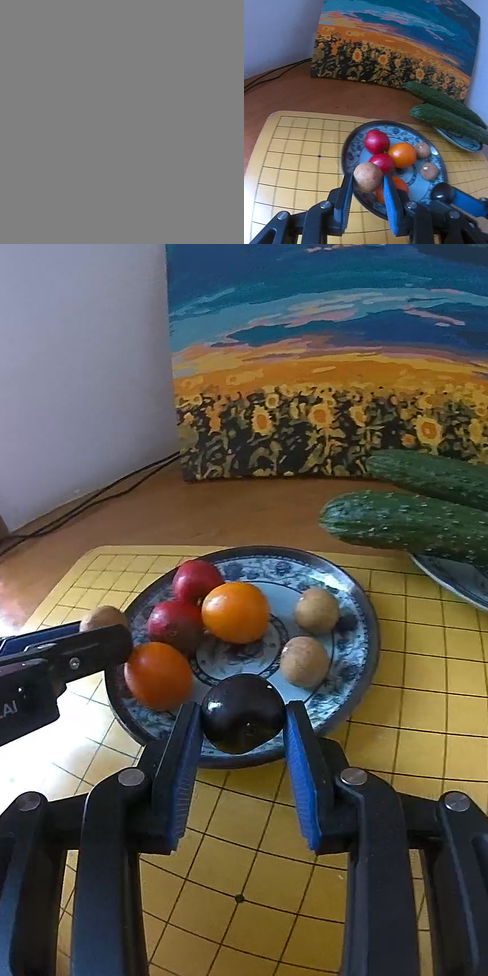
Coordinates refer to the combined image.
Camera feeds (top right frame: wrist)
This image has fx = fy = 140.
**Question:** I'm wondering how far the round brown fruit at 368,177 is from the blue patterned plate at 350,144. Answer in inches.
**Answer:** 2.8 in

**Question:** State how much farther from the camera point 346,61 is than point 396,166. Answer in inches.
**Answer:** 6.0 in

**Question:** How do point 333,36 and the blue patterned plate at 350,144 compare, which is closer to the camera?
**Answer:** the blue patterned plate at 350,144

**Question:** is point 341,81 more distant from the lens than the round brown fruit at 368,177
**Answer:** yes

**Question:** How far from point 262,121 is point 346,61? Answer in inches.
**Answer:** 8.8 in

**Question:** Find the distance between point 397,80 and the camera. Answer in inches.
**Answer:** 13.9 in

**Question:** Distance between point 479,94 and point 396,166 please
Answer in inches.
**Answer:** 20.4 in

